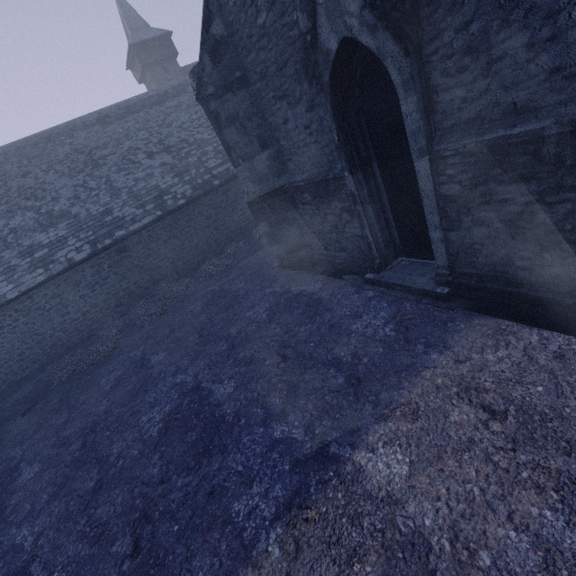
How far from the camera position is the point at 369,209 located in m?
5.72

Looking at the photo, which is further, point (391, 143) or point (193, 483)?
point (391, 143)

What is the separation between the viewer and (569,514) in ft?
7.74

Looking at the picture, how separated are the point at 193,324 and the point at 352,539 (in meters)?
7.09

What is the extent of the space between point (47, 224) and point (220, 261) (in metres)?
7.93

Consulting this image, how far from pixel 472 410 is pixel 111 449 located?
6.23 meters

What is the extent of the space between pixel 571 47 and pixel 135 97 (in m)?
20.9

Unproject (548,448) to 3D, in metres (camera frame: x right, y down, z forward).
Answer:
(2.50, 1.54, 2.76)

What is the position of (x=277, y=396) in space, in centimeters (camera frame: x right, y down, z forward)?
(-17, 182, 484)

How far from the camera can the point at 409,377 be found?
4055 mm

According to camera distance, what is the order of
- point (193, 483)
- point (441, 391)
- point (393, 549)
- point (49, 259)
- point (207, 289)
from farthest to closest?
point (49, 259) > point (207, 289) > point (193, 483) > point (441, 391) > point (393, 549)

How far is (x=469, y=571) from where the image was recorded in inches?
92.0

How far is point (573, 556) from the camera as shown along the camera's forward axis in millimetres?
2176

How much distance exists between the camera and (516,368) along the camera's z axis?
352cm

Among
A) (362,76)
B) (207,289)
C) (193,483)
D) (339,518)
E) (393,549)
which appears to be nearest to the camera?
(393,549)

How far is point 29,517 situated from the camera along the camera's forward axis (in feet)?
16.4

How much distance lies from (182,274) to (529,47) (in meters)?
14.0

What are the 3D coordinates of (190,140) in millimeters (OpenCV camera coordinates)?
(-5351, -8063, 15781)

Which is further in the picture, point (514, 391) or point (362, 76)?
point (362, 76)

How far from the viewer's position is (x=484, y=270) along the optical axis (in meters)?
4.35

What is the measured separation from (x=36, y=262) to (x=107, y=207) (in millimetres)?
3650

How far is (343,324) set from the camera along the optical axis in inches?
223

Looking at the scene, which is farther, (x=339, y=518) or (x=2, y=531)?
(x=2, y=531)
